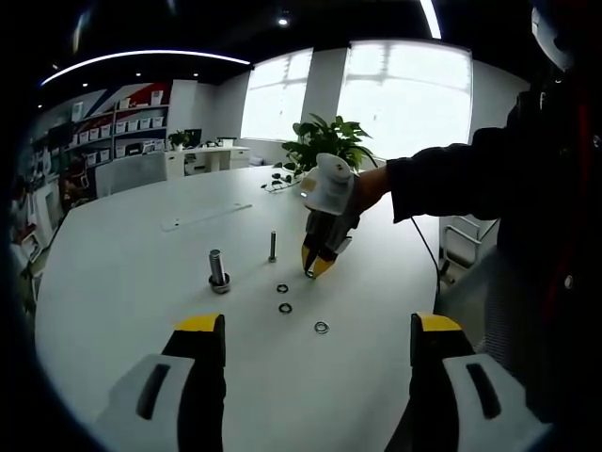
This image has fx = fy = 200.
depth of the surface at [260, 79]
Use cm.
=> 279.3
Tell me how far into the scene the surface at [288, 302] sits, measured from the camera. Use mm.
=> 280
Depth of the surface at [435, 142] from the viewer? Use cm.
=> 175.9
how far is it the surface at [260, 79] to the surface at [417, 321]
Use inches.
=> 158.7
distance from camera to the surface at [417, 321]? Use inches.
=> 3.7
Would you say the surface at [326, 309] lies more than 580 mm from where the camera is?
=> no
